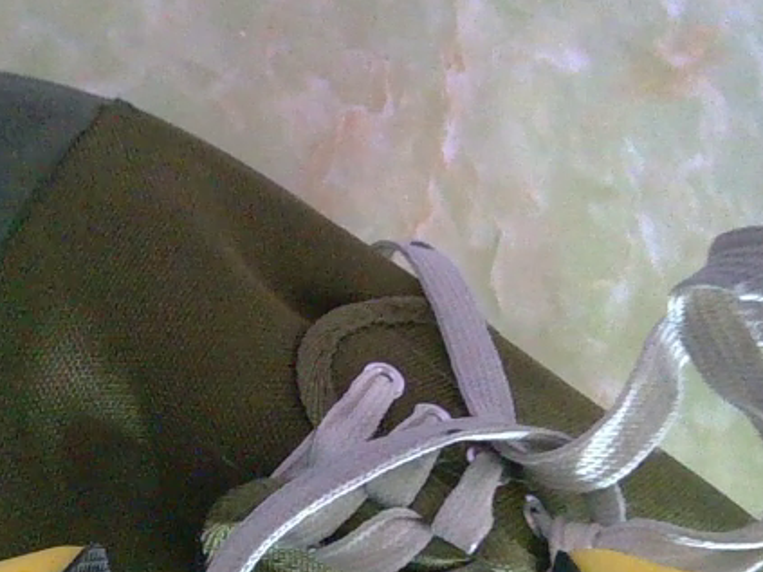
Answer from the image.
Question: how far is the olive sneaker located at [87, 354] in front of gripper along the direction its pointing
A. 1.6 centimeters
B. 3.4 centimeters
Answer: B.

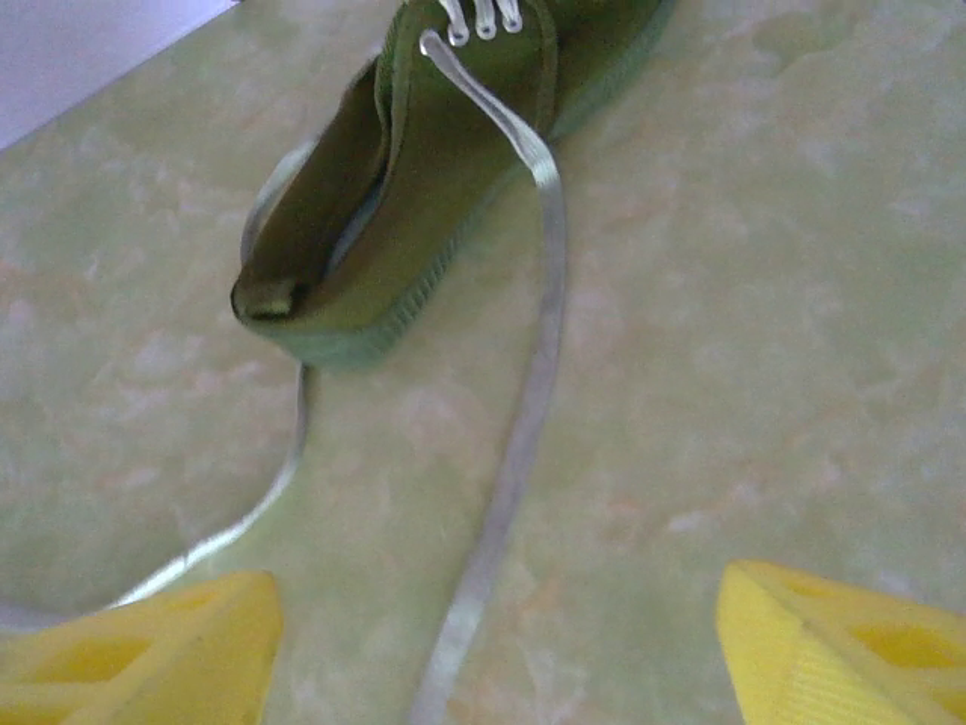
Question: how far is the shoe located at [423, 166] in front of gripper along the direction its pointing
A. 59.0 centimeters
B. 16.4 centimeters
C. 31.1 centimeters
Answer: B.

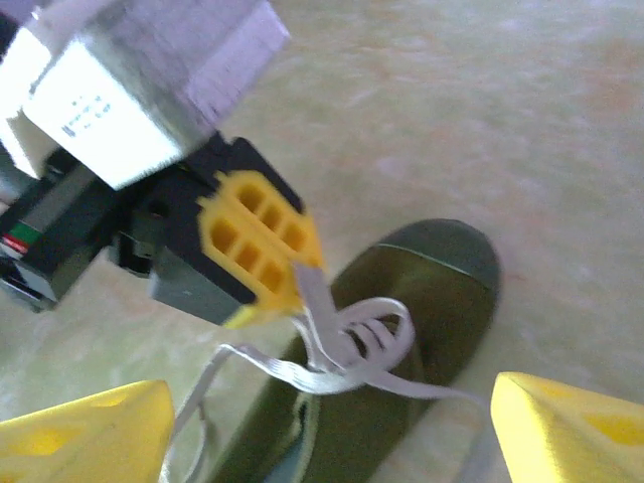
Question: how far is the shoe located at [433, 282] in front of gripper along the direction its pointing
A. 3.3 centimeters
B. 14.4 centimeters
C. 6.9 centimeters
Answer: B.

